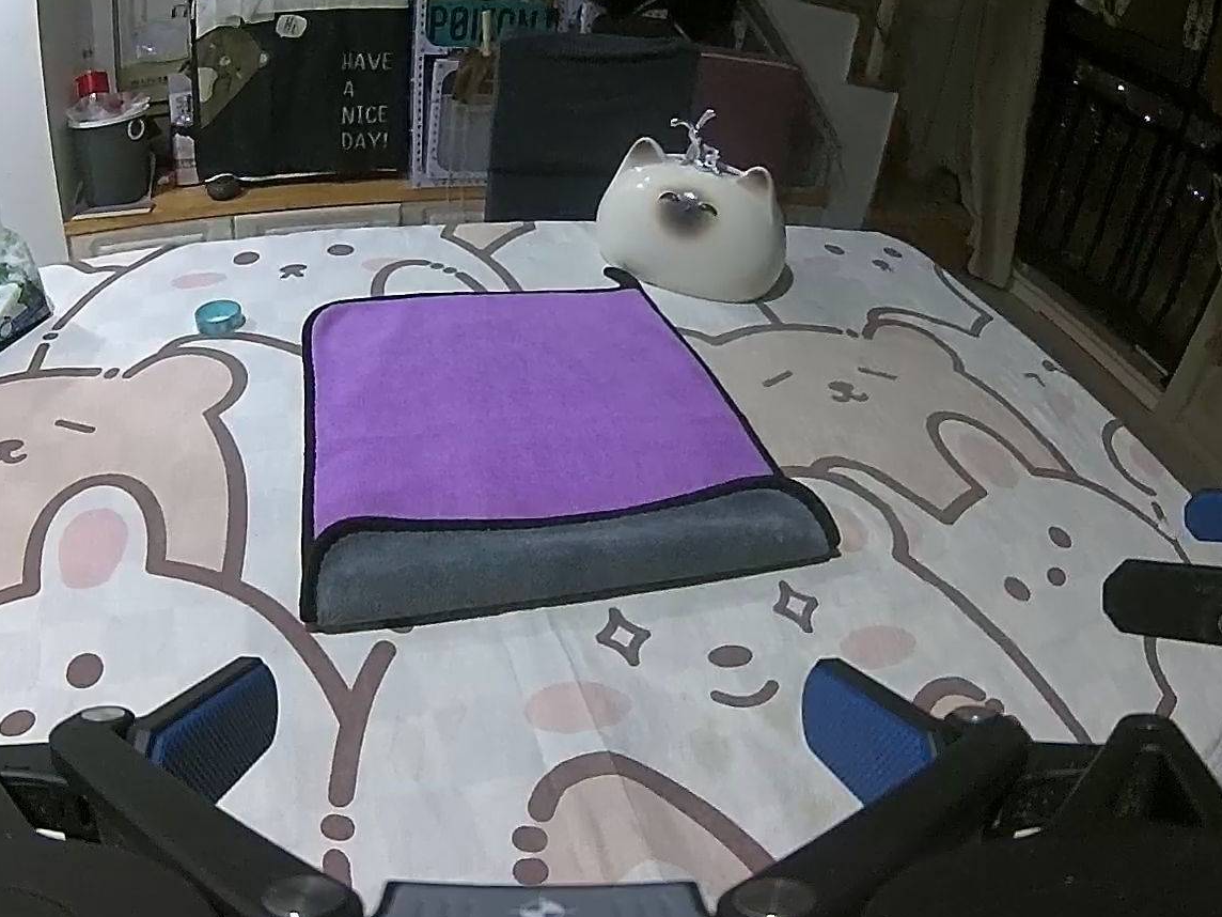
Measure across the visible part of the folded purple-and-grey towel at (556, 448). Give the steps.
Actual span ≈ 29.7 cm
Opposite edges: (303, 469), (756, 433)
Span in the image = sqrt((756 - 303)^2 + (469 - 433)^2) = 454 px
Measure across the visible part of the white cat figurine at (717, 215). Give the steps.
Actual span ≈ 17.1 cm
Opposite edges: (618, 166), (787, 251)
Span in the image = sqrt((787 - 618)^2 + (251 - 166)^2) = 189 px
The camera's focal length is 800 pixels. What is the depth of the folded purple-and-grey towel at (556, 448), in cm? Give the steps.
Depth = focal length * actual span / span in the image = 800 * 29.7 / 454 = 52.3 cm
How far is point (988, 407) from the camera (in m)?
0.609
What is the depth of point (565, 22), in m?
1.963
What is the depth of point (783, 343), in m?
0.647
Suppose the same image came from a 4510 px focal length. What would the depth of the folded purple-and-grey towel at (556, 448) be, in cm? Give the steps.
Depth = focal length * actual span / span in the image = 4510 * 29.7 / 454 = 295.0 cm
